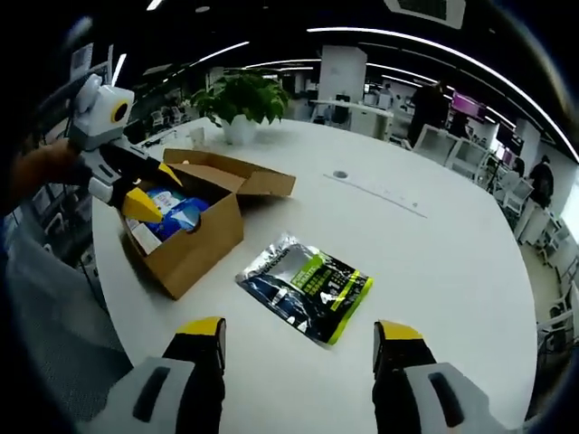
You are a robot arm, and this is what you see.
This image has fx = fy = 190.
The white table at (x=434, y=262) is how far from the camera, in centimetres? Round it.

I'd estimate 28cm.

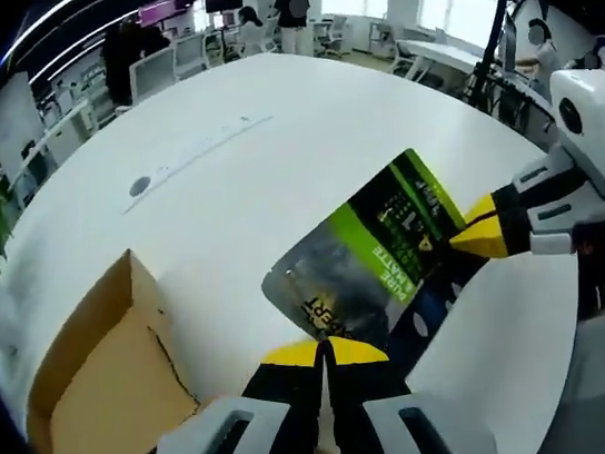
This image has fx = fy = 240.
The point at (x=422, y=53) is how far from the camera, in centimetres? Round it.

I'd estimate 136cm.

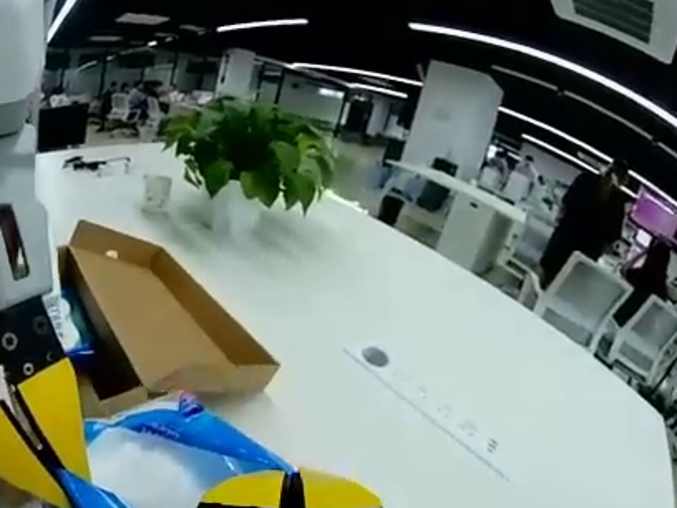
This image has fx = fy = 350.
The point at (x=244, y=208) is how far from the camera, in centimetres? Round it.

I'd estimate 73cm.

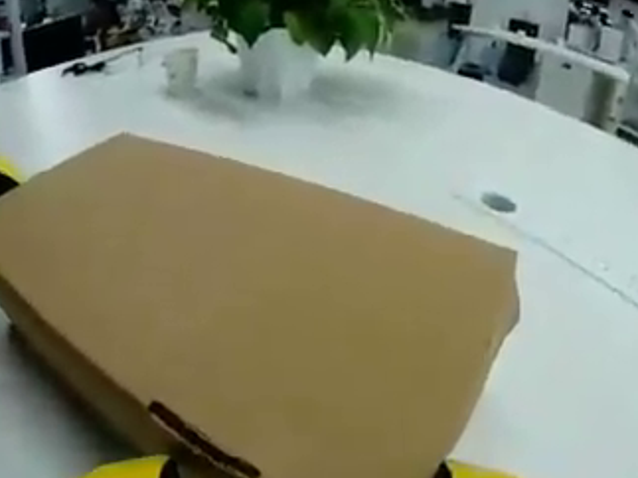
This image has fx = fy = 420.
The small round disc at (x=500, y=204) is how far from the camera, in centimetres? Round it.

I'd estimate 42cm.

